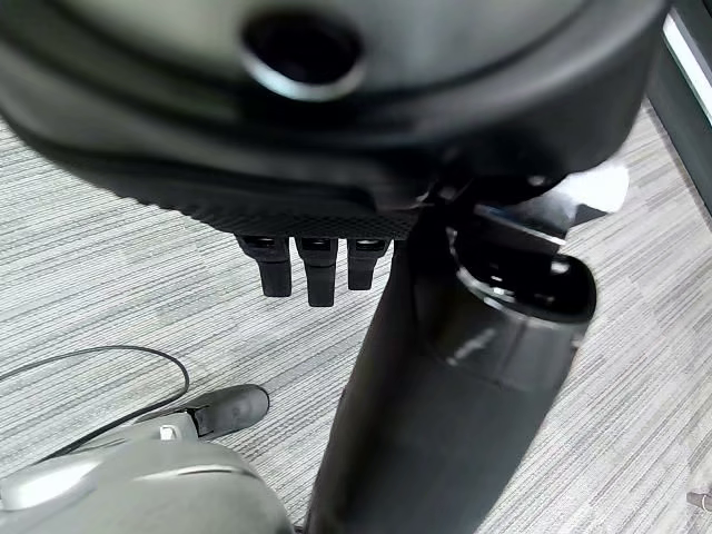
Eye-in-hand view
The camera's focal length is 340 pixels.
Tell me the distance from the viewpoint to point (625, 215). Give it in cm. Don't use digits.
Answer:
Eighty-four centimetres
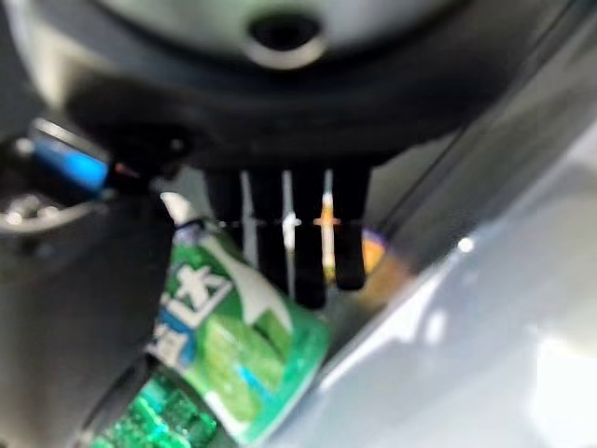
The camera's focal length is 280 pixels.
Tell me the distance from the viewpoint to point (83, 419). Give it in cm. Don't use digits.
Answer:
Seven centimetres
